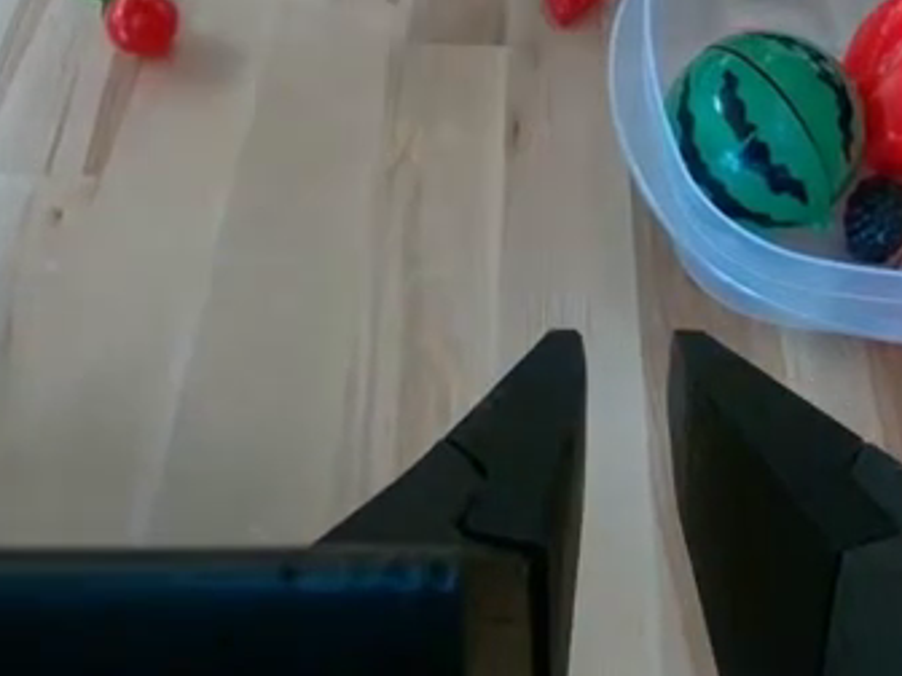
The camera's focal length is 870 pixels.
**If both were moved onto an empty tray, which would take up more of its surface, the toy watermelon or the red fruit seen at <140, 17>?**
the toy watermelon

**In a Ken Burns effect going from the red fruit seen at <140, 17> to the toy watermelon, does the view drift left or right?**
right

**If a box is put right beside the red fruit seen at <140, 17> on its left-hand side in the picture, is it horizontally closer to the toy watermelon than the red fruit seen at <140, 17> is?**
no

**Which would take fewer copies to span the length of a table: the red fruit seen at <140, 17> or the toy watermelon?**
the toy watermelon

